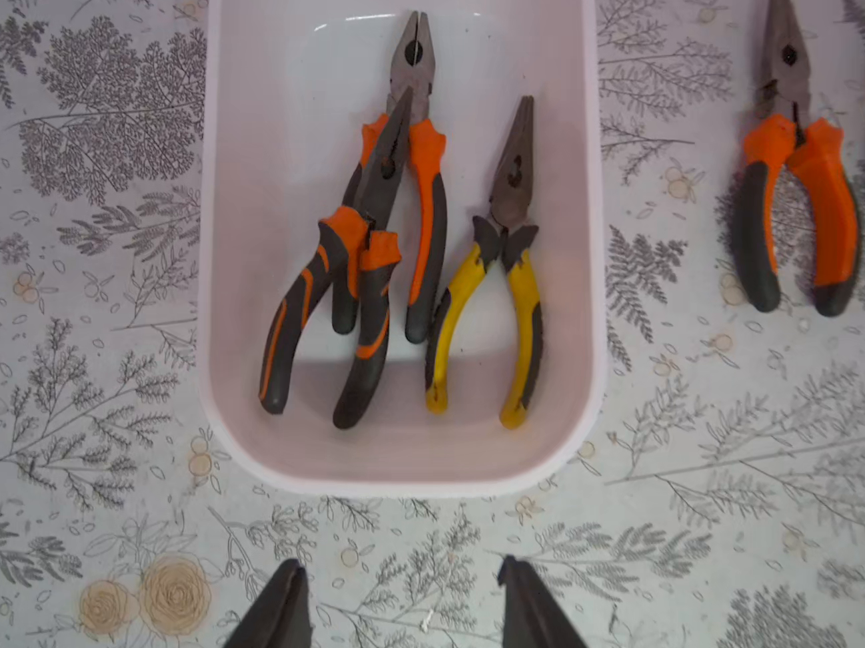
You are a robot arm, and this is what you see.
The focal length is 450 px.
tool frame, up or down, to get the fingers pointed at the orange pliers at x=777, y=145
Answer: up
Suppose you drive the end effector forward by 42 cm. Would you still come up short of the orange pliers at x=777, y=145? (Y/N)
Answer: N.
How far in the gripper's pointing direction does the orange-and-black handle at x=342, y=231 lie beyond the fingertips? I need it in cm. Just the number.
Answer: 14.3
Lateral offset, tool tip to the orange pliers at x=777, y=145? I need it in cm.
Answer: right: 17.6
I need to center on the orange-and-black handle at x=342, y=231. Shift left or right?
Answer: left
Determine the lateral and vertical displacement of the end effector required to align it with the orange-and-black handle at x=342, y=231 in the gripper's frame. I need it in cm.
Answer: left: 3.6 / up: 2.9
